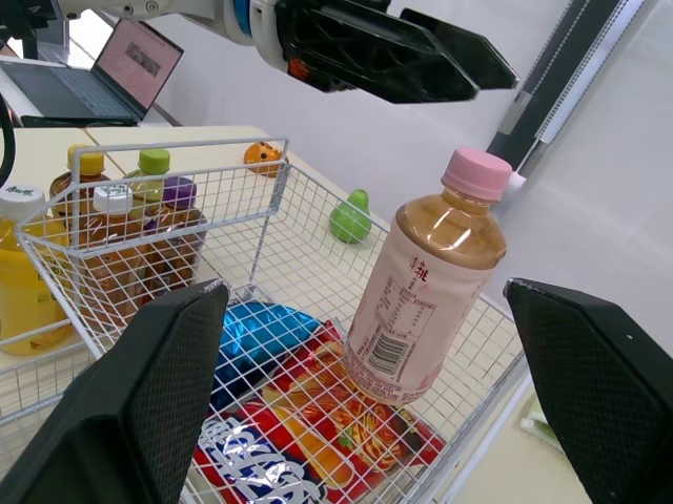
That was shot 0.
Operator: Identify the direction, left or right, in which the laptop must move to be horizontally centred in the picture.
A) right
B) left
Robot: A) right
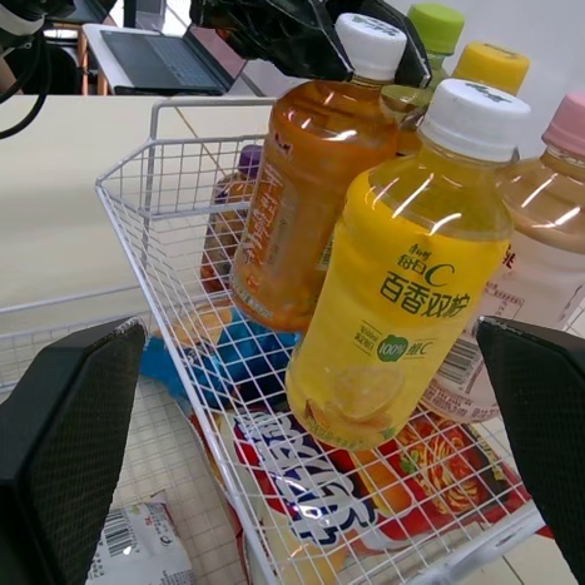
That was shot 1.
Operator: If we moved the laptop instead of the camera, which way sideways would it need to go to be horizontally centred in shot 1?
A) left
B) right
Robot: B) right
